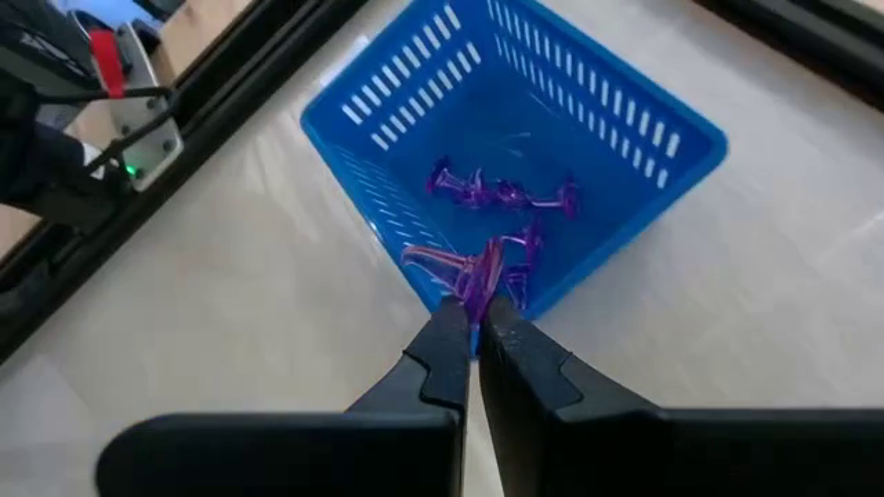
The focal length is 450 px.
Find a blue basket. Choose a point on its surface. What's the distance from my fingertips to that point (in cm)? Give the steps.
Where the fingertips would meet: at (481, 323), depth ≈ 10.9 cm
Blue basket: at (416, 83), depth ≈ 23.7 cm
Ahead = object depth - fingertip depth = 23.7 - 10.9 = 12.8 cm
Right of the fingertips ≈ -2.2 cm
Down from the fingertips ≈ -10.5 cm
Straight-line distance = √(ahead² + right² + down²) = √(12.8² + (-2.2)² + (-10.5)²) = 16.7 cm
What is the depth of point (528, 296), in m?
0.205
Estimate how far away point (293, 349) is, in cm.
25.7
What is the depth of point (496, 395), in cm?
8.6
